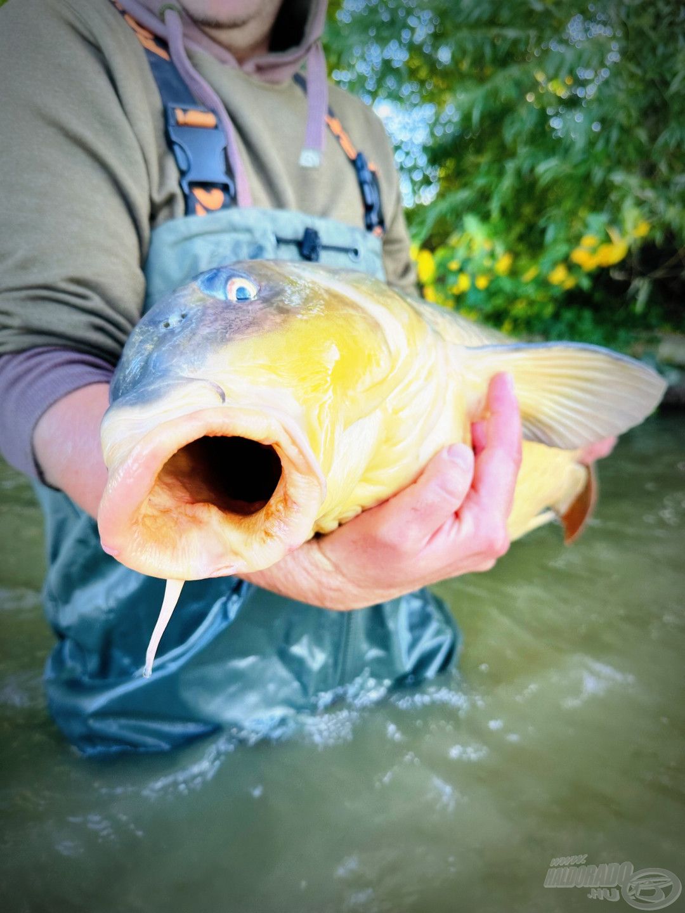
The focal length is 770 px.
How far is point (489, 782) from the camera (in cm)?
69.8
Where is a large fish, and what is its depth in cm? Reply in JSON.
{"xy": [326, 416], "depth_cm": 42.5}
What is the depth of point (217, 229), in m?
0.712
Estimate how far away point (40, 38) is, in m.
0.650
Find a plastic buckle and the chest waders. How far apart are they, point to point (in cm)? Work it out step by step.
Plastic buckle: at (198, 149), depth ≈ 71.4 cm
Chest waders: at (217, 617), depth ≈ 71.7 cm
Offset in the image plane ≈ 43.3 cm
Depth offset = 71.7 - 71.4 = 0.3 cm
Straight-line distance = sqrt(offset in the image plane^2 + depth offset^2) = sqrt(43.3^2 + 0.3^2) = 43.3 cm
